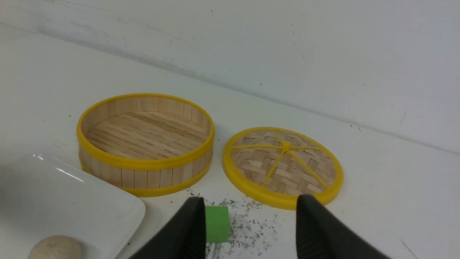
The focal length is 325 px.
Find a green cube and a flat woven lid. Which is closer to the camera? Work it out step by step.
Green cube: pixel (216, 223), depth: about 43.1 cm
Flat woven lid: pixel (283, 165), depth: about 55.8 cm
Compare the depths: 43.1 < 55.8
Closer: green cube
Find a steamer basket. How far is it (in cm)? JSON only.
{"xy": [143, 143], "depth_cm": 56.5}
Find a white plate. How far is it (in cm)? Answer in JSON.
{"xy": [71, 201], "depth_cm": 46.4}
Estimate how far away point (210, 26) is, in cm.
80.1
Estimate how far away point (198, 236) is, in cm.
10.0
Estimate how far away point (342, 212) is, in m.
0.53
